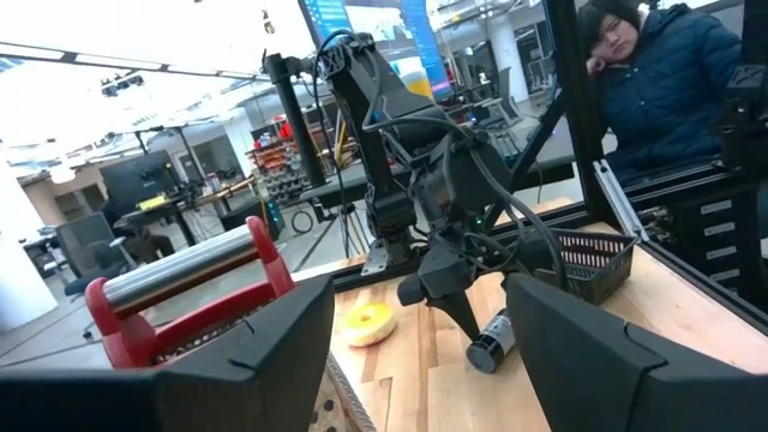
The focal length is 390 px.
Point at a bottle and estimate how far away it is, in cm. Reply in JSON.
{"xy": [492, 342], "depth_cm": 42.4}
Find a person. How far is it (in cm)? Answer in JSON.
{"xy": [654, 72], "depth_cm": 120.7}
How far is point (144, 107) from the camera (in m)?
4.57
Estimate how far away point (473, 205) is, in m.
0.36
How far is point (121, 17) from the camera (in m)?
4.02
